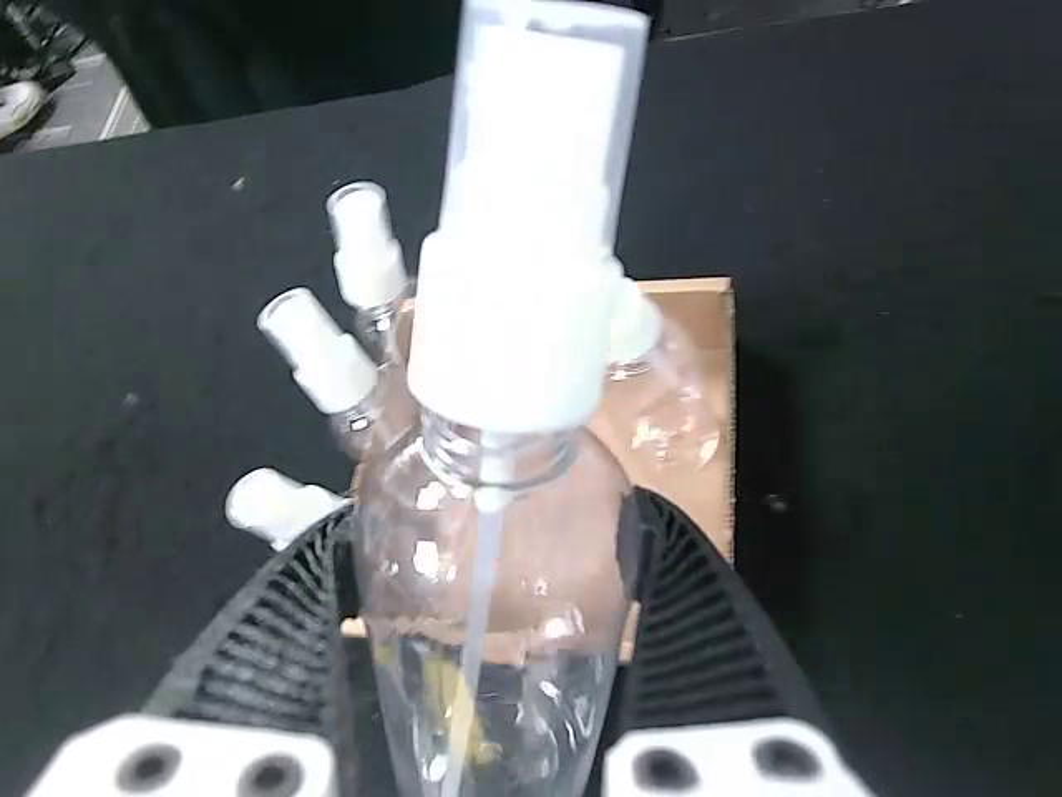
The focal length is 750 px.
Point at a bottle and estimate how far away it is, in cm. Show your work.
Pixel: (334, 372)
Opposite edges: (304, 391), (363, 351)
Apparent size = sqrt((363 - 304)^2 + (391 - 351)^2) = 71 px
Physical size: about 2.5 cm
Depth = focal length * physical size / apparent size = 750 * 2.5 / 71 = 26.4 cm
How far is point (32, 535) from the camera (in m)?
0.453
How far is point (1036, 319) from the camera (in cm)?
30.4
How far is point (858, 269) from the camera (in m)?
0.336
